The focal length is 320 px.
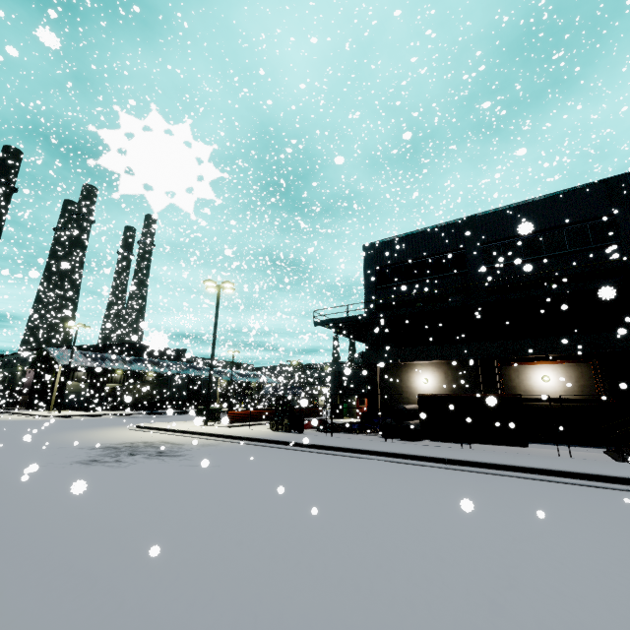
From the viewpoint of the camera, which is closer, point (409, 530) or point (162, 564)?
point (162, 564)

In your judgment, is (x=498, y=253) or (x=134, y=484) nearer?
(x=134, y=484)

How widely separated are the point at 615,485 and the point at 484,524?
5307mm

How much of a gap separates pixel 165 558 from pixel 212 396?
4178 cm

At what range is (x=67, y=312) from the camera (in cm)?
906

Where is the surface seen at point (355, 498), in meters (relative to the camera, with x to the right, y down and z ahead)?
(0.90, 4.04, 6.93)

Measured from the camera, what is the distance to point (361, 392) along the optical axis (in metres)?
33.3

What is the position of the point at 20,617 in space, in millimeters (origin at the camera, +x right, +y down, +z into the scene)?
(-2854, 2930, 3049)

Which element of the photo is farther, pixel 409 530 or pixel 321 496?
pixel 321 496

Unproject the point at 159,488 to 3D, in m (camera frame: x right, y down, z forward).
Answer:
(-3.67, 4.11, 7.46)

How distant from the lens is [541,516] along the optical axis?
396 centimetres

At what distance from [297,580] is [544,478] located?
834cm

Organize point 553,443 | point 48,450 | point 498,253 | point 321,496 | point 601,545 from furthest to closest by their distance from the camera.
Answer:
point 498,253, point 553,443, point 48,450, point 321,496, point 601,545

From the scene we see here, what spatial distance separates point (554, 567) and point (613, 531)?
2.33 m

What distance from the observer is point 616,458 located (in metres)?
11.4

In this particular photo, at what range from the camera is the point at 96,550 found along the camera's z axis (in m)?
4.41

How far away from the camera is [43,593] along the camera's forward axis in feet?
11.3

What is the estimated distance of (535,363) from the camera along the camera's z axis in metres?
18.9

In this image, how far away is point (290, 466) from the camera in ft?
33.5

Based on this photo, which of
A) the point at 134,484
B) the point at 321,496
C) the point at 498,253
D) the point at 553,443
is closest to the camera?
the point at 321,496

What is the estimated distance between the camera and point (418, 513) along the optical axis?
19.9 ft

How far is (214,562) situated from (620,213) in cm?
2536

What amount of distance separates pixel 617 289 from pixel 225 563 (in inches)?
874
